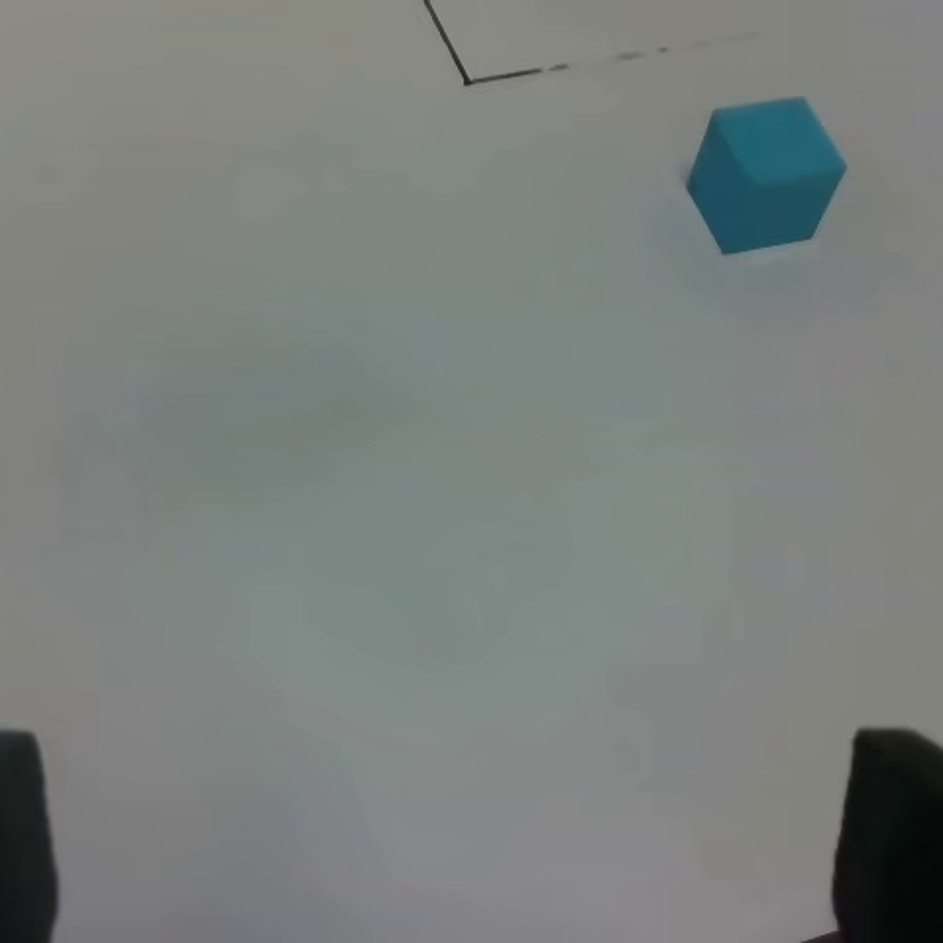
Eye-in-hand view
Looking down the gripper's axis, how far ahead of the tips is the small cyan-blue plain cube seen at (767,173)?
343 mm
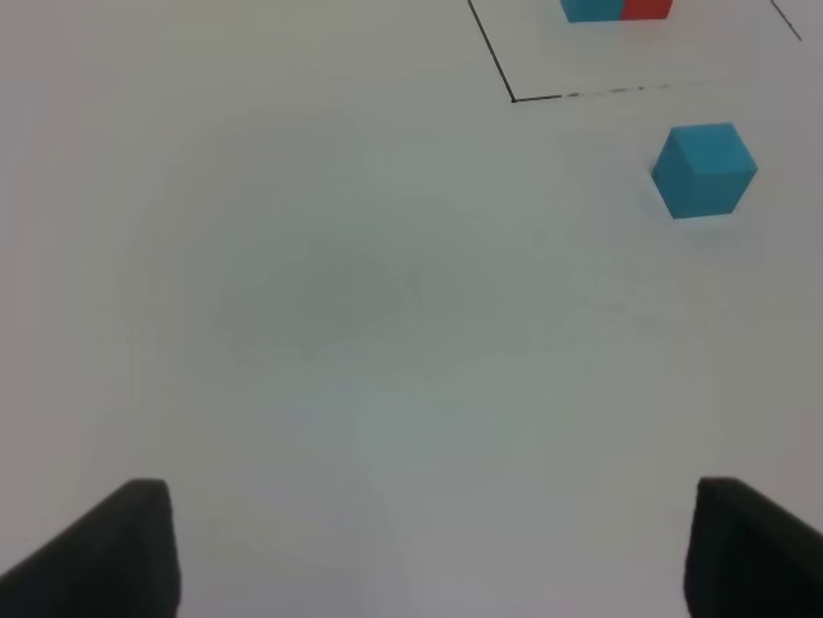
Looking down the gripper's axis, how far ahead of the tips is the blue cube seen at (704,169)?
337 mm
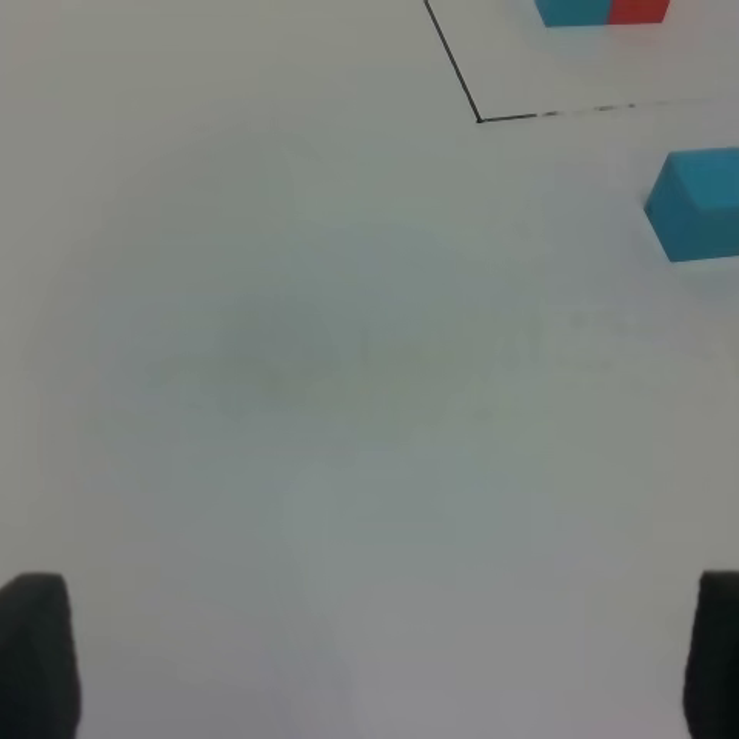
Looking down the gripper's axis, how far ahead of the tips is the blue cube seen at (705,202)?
337 mm
